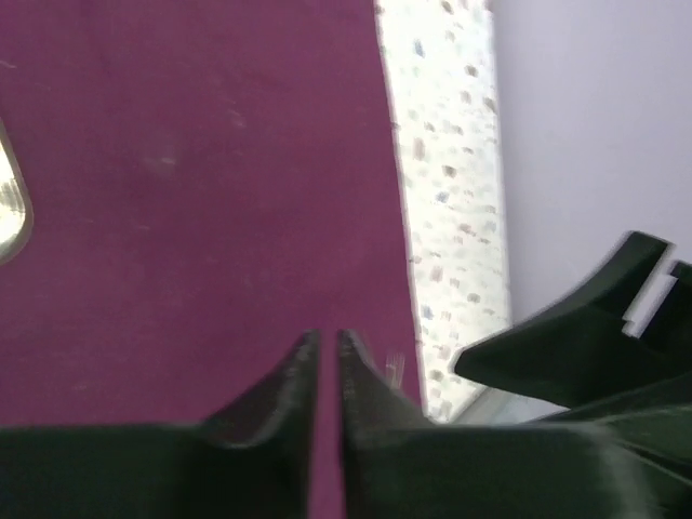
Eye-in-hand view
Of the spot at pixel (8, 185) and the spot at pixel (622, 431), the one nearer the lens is the spot at pixel (622, 431).
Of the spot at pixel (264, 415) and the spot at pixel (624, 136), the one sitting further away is the spot at pixel (624, 136).
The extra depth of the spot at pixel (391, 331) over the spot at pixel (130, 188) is 9 inches.
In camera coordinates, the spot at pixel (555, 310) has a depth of 9 inches.
